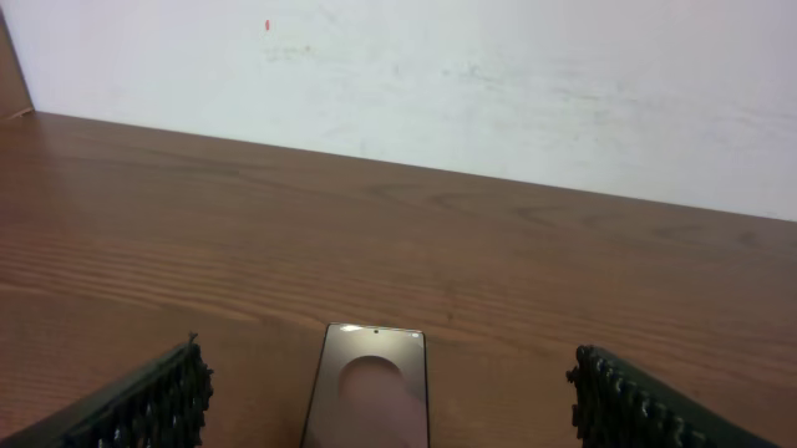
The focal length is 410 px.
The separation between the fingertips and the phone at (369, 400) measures 19.7 centimeters.
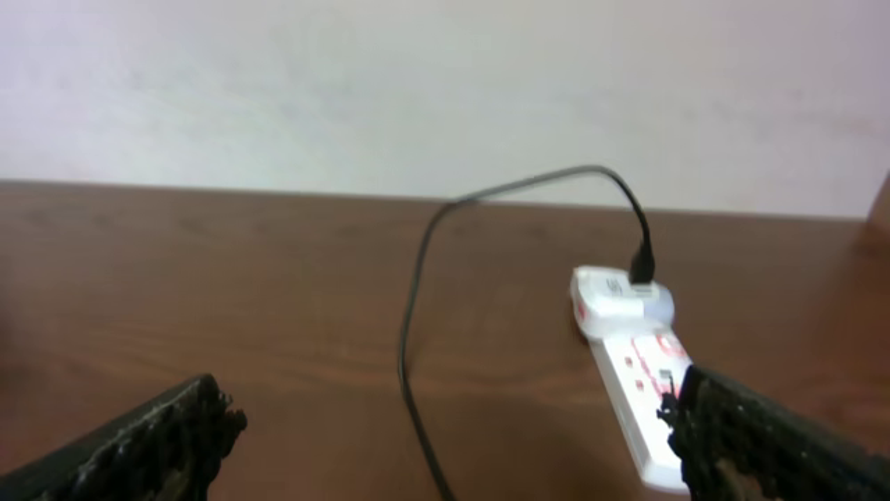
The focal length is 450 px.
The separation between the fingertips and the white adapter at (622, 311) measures 27.3 centimeters.
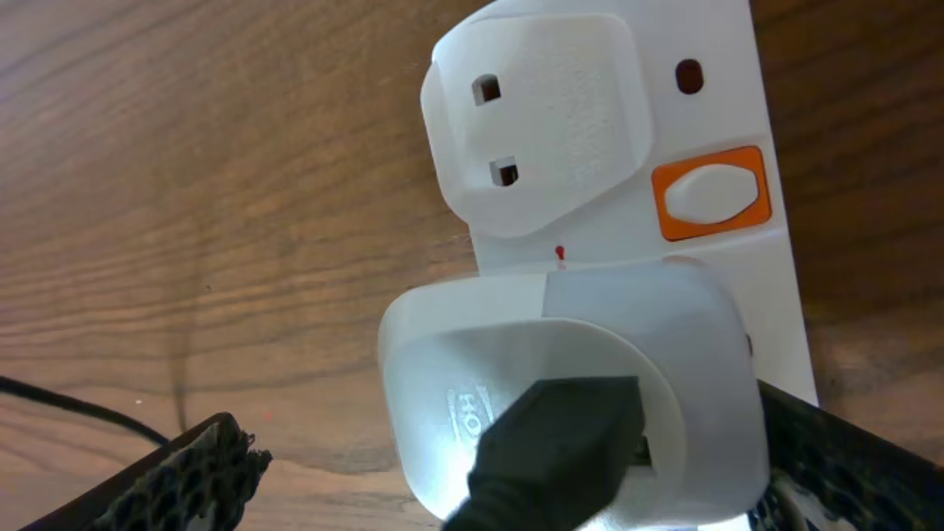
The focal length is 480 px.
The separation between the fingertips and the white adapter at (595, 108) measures 7.1 centimeters.
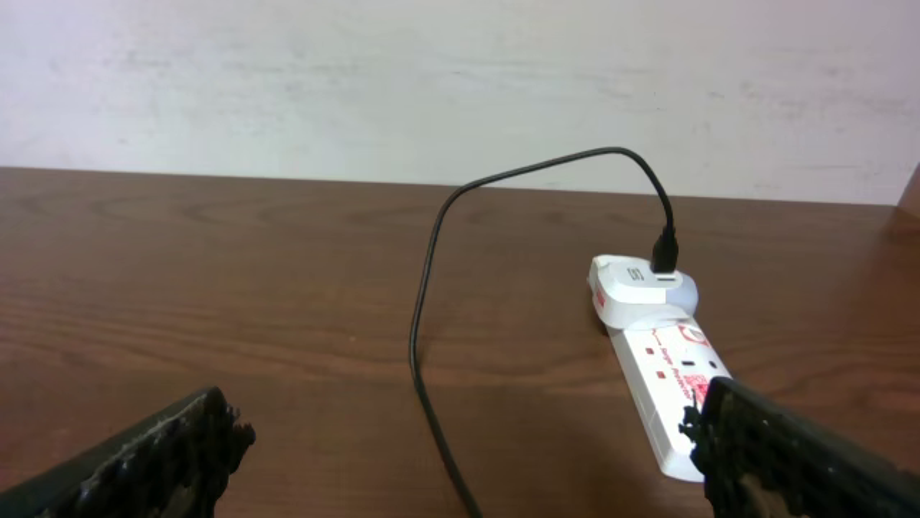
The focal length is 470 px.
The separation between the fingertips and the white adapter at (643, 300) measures 26.8 centimeters.
